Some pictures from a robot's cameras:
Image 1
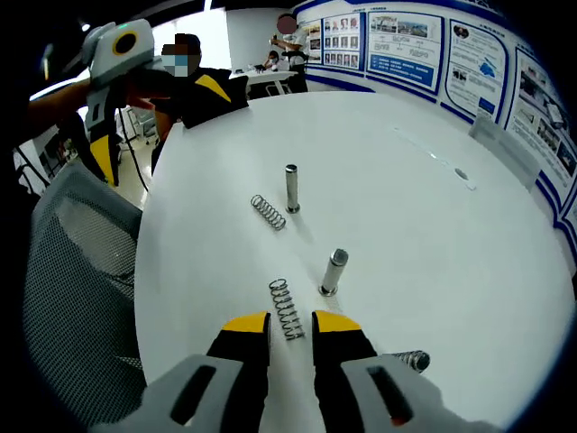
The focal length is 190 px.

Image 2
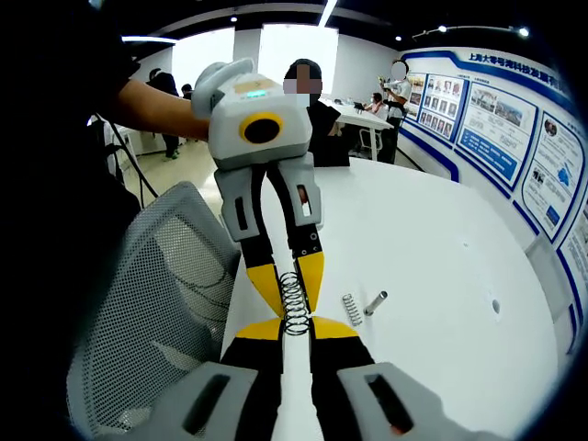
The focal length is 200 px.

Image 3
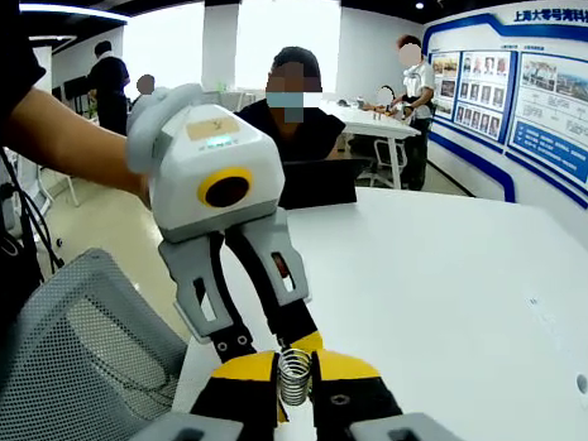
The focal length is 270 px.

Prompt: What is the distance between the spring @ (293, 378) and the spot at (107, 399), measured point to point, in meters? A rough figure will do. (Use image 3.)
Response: about 0.23 metres

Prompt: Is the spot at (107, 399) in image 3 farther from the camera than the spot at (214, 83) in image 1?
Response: yes

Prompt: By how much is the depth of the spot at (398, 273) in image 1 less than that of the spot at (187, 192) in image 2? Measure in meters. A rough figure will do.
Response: 0.09 metres

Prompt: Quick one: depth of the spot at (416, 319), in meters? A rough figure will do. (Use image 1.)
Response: about 0.13 metres

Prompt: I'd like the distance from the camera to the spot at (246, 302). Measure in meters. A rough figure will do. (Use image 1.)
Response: about 0.15 metres

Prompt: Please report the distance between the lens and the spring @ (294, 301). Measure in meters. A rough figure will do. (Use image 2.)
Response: about 0.14 metres

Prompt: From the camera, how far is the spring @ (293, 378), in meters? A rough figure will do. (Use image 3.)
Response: about 0.10 metres

